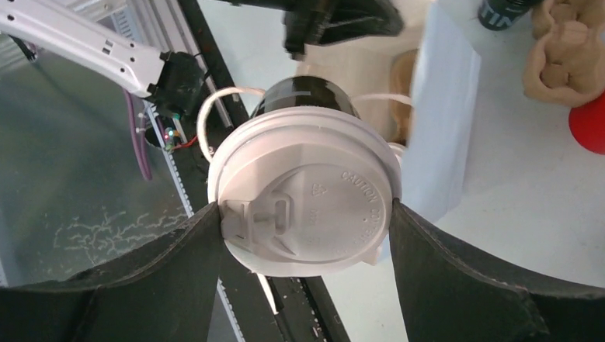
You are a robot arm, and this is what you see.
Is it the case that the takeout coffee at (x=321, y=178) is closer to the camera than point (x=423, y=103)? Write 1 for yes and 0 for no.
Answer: 1
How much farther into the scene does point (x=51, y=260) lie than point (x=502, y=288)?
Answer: 52.4 centimeters
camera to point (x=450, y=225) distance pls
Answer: 53.2 centimeters
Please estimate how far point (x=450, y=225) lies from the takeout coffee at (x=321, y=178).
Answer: 46.5 centimeters
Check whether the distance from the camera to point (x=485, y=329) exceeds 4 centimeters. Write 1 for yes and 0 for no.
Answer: 1
